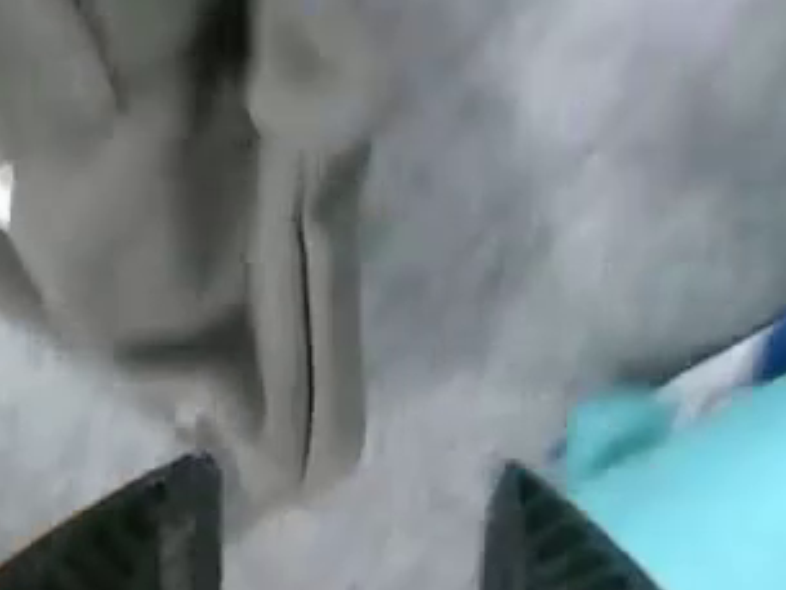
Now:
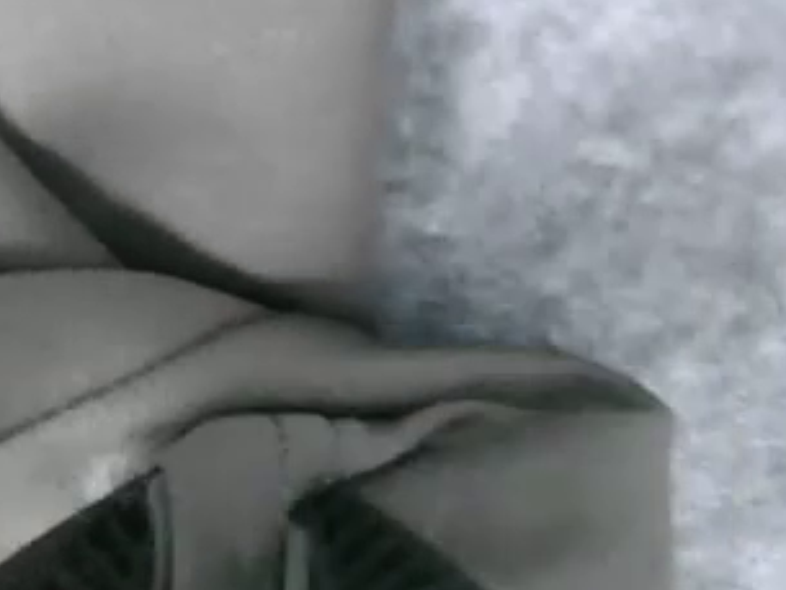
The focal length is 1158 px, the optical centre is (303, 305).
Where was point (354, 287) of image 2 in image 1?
out of view
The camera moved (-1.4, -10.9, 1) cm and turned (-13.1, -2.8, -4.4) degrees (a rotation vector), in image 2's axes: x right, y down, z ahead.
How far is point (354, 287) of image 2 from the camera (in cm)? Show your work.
In image 1: out of view, so can't triangulate
Estimated depth ≈ 13.0 cm
